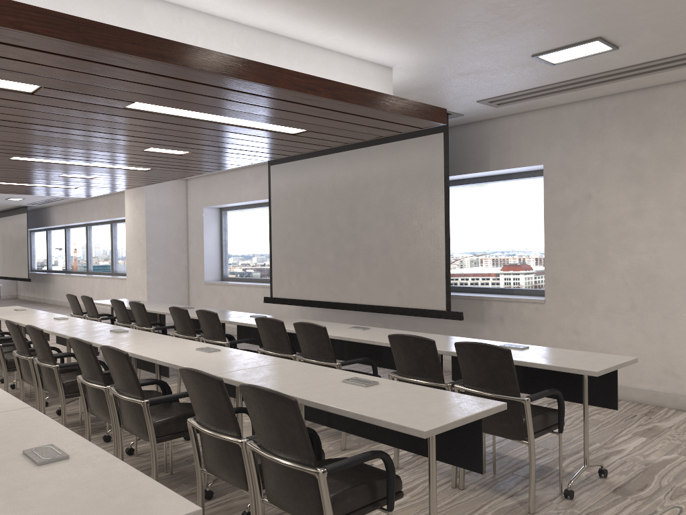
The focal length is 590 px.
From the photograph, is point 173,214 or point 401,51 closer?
point 401,51

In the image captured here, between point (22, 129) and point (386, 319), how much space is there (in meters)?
4.86

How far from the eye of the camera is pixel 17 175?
289 inches

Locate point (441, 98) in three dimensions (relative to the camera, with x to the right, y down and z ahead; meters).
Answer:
(0.95, -1.54, 5.78)

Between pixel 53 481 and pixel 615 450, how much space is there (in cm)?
384

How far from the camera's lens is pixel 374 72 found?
15.2ft

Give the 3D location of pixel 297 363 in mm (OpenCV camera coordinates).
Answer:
(-282, 647, 3651)

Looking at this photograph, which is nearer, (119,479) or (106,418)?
(119,479)

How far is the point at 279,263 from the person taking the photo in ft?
28.2

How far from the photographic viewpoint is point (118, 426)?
3.70 meters

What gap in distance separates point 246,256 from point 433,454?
346 inches

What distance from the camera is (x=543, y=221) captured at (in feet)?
22.0

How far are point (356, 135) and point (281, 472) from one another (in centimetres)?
338

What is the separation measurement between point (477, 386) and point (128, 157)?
4401 millimetres

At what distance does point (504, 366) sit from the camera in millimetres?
3292

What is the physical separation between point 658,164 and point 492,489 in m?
3.50

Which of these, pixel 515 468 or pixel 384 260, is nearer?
pixel 515 468

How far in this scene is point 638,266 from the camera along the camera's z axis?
5574 millimetres

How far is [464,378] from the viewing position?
11.6 ft

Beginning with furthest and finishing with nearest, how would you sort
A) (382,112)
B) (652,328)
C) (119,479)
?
(652,328) > (382,112) > (119,479)

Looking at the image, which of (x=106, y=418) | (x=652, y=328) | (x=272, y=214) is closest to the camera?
(x=106, y=418)

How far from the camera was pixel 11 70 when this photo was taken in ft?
10.5

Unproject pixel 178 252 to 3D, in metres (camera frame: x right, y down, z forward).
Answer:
(-3.22, -0.10, 11.64)
